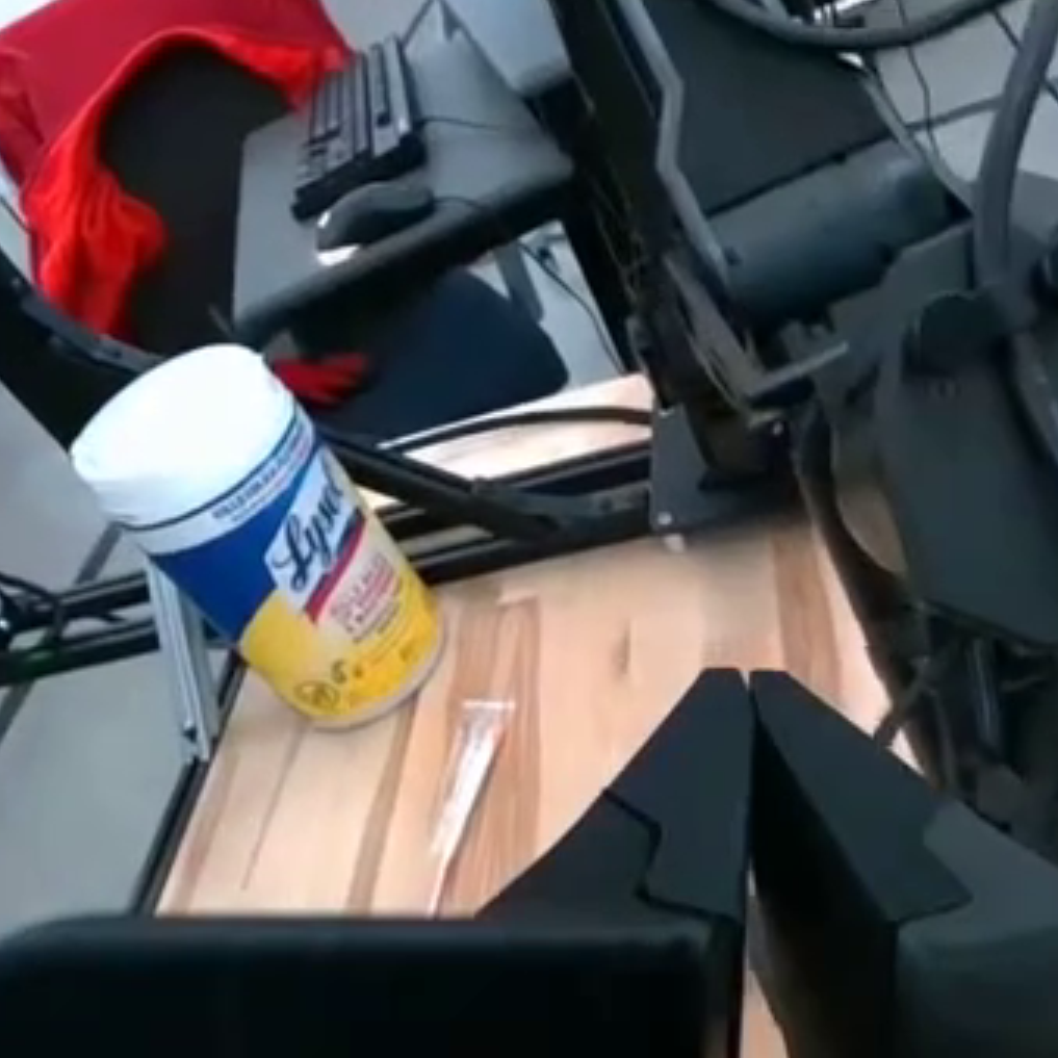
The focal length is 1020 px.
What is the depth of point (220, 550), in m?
0.507
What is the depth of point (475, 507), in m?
0.629
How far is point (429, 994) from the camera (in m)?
0.035
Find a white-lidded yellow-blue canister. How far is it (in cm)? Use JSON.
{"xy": [276, 535], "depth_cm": 51.6}
